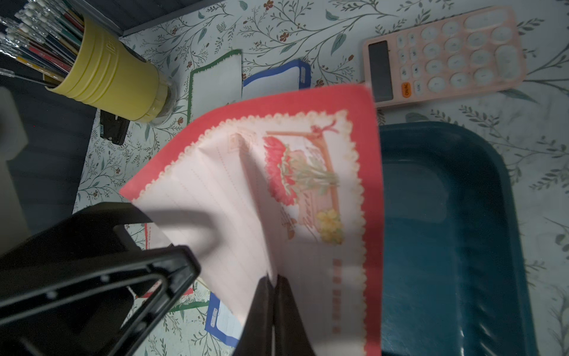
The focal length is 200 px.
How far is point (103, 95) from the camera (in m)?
0.305
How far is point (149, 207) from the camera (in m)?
0.115
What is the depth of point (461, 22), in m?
0.215
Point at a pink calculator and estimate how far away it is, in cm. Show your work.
Location: (443, 55)
Edge pixels: (434, 21), (451, 97)
Apparent size = sqrt((451 - 434)^2 + (97 - 21)^2) = 78 px
True size ≈ 8.6 cm
Distance = focal length * true size / apparent size = 200 * 8.6 / 78 = 22.1 cm
